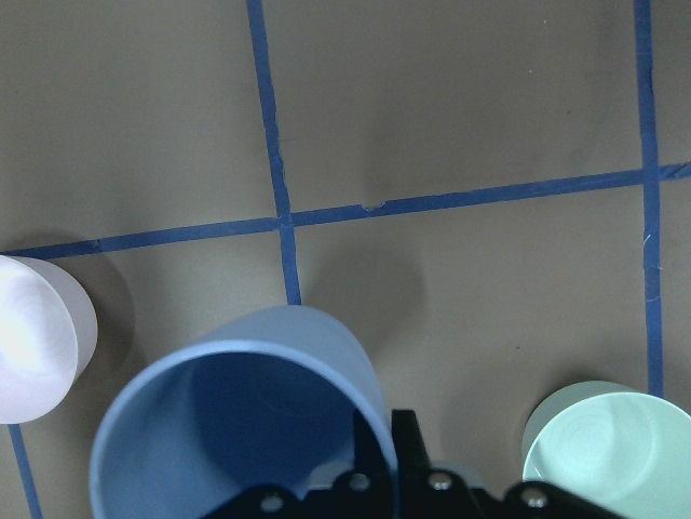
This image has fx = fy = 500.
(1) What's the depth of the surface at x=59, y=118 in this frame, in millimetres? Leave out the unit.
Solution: 349
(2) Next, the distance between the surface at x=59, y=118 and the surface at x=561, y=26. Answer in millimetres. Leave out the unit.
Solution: 341
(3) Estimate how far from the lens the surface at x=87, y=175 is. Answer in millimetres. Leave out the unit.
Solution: 355
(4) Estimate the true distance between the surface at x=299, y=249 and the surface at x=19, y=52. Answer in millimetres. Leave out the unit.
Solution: 235
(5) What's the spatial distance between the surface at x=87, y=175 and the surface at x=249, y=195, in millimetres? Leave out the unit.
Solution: 117
